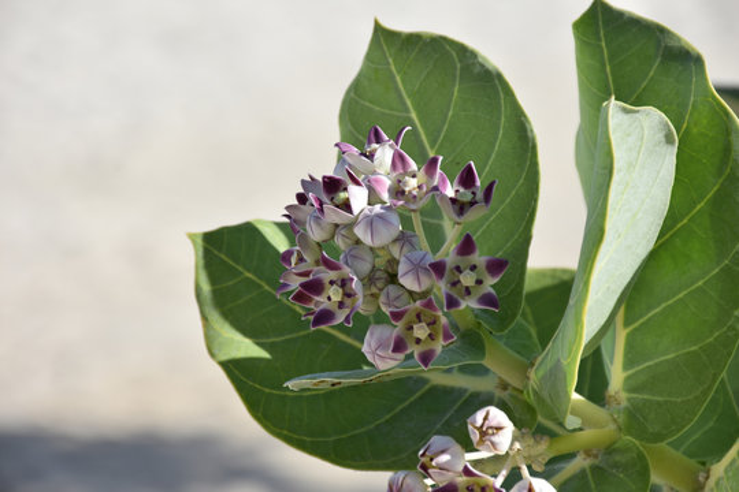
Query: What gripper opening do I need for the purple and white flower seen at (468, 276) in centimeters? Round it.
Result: 2 cm
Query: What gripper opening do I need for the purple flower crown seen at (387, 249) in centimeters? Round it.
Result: 7 cm
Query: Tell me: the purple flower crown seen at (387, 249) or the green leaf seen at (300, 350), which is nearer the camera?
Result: the purple flower crown
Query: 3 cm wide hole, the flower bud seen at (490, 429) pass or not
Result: yes
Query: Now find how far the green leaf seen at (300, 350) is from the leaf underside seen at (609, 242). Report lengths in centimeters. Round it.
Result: 14 cm
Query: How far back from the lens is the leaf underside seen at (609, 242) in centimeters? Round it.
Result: 46 cm
